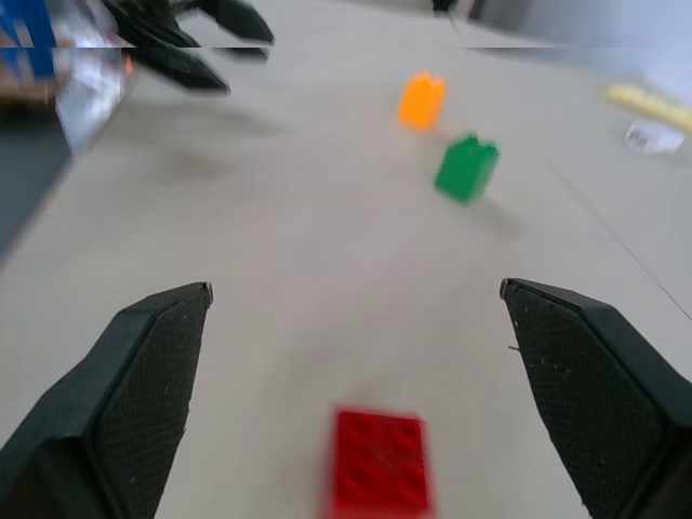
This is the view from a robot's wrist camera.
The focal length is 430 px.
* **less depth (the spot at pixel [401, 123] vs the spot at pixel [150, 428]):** spot at pixel [150, 428]
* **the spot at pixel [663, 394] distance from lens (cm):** 5.9
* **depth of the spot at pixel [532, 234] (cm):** 31.5
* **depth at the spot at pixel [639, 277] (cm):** 30.1
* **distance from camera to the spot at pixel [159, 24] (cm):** 26.9
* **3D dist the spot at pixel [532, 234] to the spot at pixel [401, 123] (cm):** 16.9
